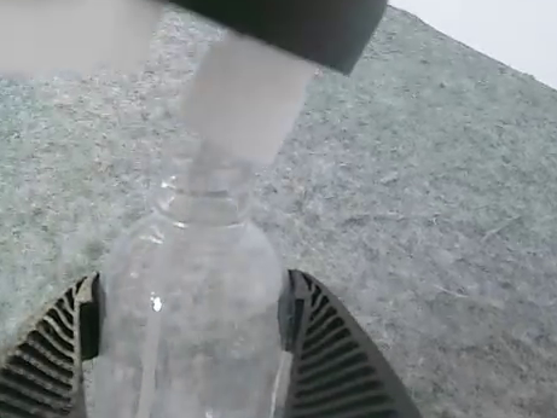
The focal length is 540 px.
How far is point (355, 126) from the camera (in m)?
0.365
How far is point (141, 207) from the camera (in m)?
0.297
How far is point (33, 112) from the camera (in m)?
0.345
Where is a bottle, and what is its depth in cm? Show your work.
Location: (187, 375)
Opposite edges: (107, 303), (280, 306)
Size in the image = √((280 - 107)² + (306 - 303)²) = 173 px
Real size ≈ 3.9 cm
Depth = focal length · real size / size in the image = 540 · 3.9 / 173 = 12.2 cm
